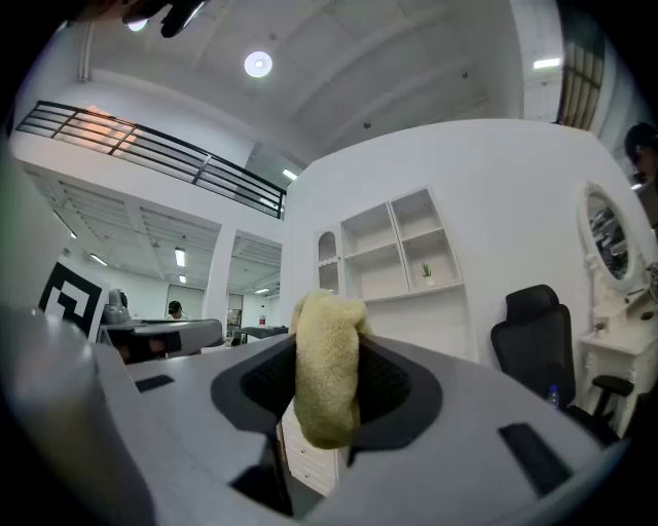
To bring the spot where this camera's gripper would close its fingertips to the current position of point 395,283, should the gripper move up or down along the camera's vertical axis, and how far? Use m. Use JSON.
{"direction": "down", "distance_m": 0.123}

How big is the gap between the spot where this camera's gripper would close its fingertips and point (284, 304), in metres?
2.099

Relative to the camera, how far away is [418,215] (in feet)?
3.446

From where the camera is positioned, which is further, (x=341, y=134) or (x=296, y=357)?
(x=341, y=134)

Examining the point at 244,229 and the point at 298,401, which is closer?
the point at 298,401

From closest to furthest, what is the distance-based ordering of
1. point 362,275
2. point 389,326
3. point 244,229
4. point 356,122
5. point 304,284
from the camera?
point 389,326 < point 362,275 < point 304,284 < point 244,229 < point 356,122

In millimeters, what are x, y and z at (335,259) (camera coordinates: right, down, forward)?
(48, 2, 1148)

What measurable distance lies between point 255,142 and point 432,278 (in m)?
4.237

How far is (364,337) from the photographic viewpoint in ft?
0.313

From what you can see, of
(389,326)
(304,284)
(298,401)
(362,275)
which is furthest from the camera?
(304,284)

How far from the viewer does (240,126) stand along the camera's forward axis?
247.1cm

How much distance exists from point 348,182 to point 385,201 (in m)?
0.881

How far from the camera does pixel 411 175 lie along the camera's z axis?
1.174 metres

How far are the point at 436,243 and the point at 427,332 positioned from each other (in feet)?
1.923

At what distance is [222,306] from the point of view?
5.176 ft

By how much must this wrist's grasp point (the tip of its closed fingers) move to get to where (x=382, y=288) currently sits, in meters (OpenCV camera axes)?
(0.415, 0.168, 1.021)

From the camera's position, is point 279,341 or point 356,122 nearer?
point 279,341

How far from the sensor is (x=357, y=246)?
4.420 ft

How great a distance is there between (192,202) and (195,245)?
1.463 meters

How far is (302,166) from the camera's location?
365.6 centimetres

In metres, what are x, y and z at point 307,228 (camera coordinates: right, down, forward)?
(-0.285, -0.410, 2.038)

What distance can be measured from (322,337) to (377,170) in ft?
5.761

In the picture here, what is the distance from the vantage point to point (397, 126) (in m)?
2.902

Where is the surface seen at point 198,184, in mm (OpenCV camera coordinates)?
(-2038, -1171, 1858)

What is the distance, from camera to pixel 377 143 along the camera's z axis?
1555 millimetres

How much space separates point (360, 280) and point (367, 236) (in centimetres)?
38.5

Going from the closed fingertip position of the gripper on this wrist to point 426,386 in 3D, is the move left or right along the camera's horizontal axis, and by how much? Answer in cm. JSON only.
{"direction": "right", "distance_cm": 4.3}
